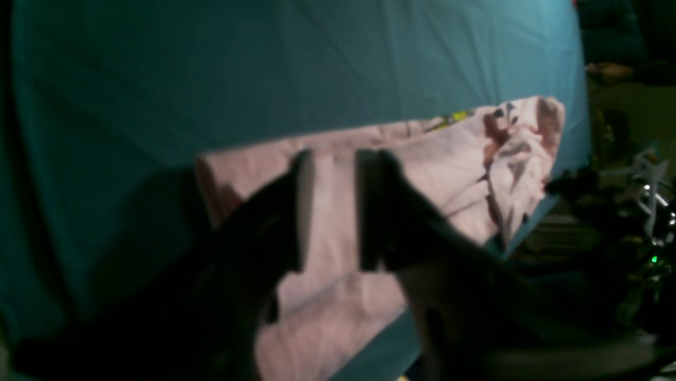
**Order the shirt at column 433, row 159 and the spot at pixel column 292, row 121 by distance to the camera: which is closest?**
The spot at pixel column 292, row 121.

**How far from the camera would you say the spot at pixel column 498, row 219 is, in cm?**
44.0 centimeters.

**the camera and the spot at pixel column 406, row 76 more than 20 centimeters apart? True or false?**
True.

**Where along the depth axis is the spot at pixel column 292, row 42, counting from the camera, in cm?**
21.4 centimeters.

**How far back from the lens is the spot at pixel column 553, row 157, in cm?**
60.6 centimeters.

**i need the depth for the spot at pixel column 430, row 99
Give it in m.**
0.336 meters.

